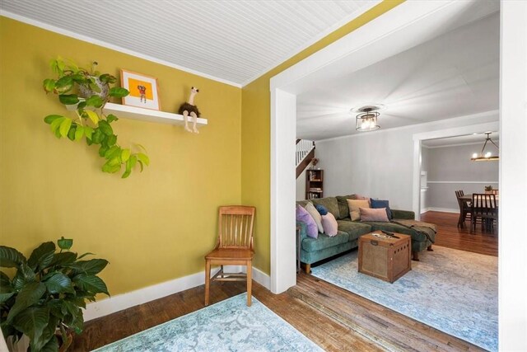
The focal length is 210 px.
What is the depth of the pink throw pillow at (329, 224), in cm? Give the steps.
Opposite edges: (327, 212), (333, 236)
Actual size ≈ 37.6 cm
Apparent size = sqrt((333 - 327)^2 + (236 - 212)^2) = 25 px
Depth = focal length * actual size / apparent size = 210 * 37.6 / 25 = 315.8 cm
